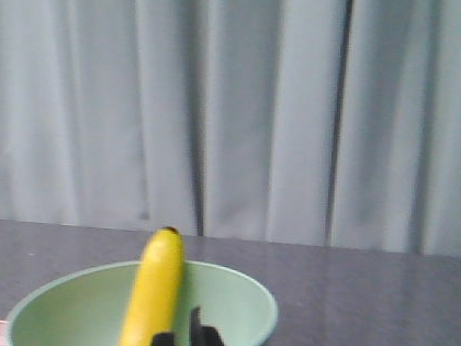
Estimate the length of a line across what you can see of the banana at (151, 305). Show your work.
True size ≈ 3.9 cm
Edges: (129, 300), (175, 312)
Size in the image = √((175 − 129)² + (312 − 300)²) = 48 px
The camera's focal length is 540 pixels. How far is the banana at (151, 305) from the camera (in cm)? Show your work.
Distance from the camera = focal length × true size ÷ size in the image = 540 × 3.9 ÷ 48 = 43.9 cm
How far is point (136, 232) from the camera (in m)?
0.884
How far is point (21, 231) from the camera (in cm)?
92.2
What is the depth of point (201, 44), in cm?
77.4
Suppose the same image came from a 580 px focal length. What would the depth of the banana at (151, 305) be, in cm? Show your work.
Distance from the camera = focal length × true size ÷ size in the image = 580 × 3.9 ÷ 48 = 47.1 cm
